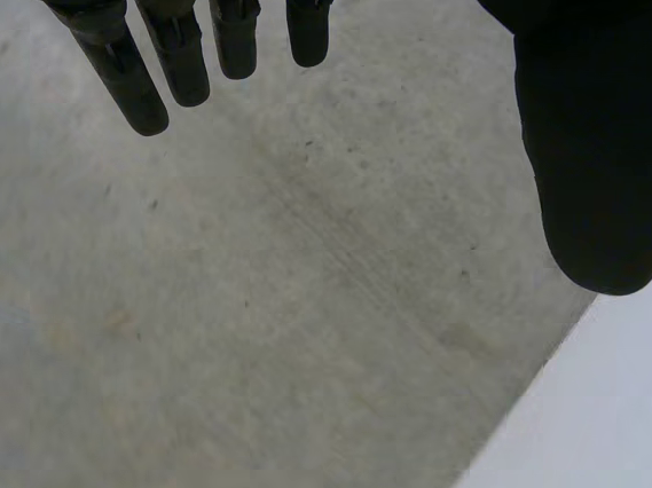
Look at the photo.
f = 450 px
Prompt: Work out which of the spot at x=272, y=107 and the spot at x=274, y=396 is closer to the camera. Answer in a sentence.
Response: Of the two, the spot at x=272, y=107 and the spot at x=274, y=396, the one nearest the camera is the spot at x=274, y=396.

Prompt: is the spot at x=320, y=147 behind the spot at x=267, y=462 depth-wise
Response: yes

Prompt: Distance between the spot at x=232, y=171 and the spot at x=189, y=140 please
Answer in a sentence.
Response: The actual distance between the spot at x=232, y=171 and the spot at x=189, y=140 is close to 7.0 cm.

